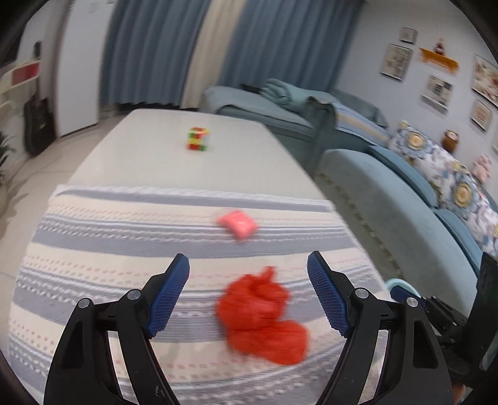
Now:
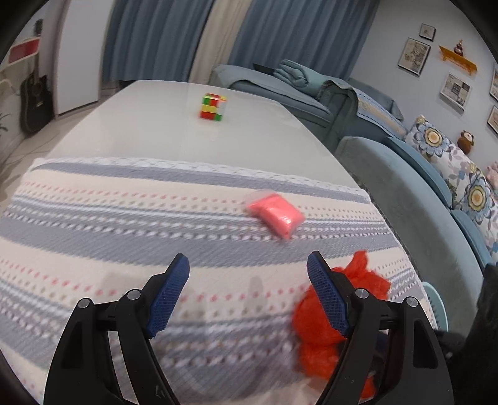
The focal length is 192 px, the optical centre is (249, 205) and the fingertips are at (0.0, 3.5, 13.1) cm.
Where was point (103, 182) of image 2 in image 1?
[117, 205]
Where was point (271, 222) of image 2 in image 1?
[233, 230]
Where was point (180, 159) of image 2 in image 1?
[172, 186]
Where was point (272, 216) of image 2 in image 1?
[234, 226]
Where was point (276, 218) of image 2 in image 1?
[237, 227]
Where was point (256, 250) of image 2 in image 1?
[222, 249]
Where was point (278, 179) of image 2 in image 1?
[245, 198]
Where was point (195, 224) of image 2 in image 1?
[182, 232]
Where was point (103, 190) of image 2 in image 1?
[119, 211]
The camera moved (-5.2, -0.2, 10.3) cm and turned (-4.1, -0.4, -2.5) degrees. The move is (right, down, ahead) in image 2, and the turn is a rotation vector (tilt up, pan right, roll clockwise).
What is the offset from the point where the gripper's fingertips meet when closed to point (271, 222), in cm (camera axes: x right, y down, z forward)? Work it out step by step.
Same point in image 1: (233, 230)
Lens distortion: small
With the camera's turn undone = (233, 230) rotated by (4.1, 0.4, 2.5) degrees = (234, 215)
Parallax in x = 234 − 271 = -37 px
Pixels from centre = 234 − 249 = -15 px
Depth = (focal length × move right − pixels from centre × move ahead) / parallax = (192 × (-5.2) − (-15) × 10.3) / (-37) = (-998.4 − (-154.5)) / (-37) = -843.9 / (-37) = 22.8 cm
Right of the camera = (x − centre x) × depth / focal length = (271 − 249) × 22.8 / 192 = 2.6 cm
Down from the camera = (y − centre y) × depth / focal length = (222 − 205) × 22.8 / 192 = 2.0 cm
Offset = (right, down, depth) − fingertips = (2.6, 2.0, 22.8) − (0.0, 3.5, 13.1) = (2.6, -1.5, 9.7) cm
Between the fingers? no
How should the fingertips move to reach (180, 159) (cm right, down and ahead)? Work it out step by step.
Same point in image 1: (172, 186)
Lens distortion: too large to triangulate
Depth by eye ≈ 28.1 cm
Right of the camera ≈ -10.8 cm
Down from the camera ≈ -7.3 cm
Offset = (right, down, depth) − fingertips = (-10.8, -7.3, 28.1) − (0.0, 3.5, 13.1) = (-10.8, -10.8, 15.0) cm
Between the fingers? no
